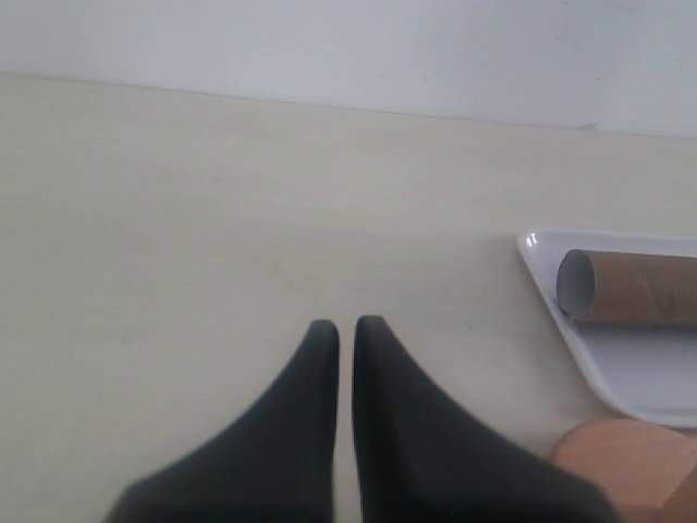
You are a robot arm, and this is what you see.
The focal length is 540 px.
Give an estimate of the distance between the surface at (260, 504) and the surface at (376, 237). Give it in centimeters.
Roughly 39.9 centimeters.
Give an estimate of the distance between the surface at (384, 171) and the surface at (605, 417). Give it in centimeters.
Roughly 30.3 centimeters.
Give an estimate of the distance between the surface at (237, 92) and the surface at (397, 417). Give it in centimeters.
Roughly 62.8 centimeters.
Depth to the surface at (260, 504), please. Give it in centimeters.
Roughly 5.2 centimeters.
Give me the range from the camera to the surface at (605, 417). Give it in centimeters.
Roughly 32.9 centimeters.
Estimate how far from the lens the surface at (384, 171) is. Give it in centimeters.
Roughly 54.0 centimeters.
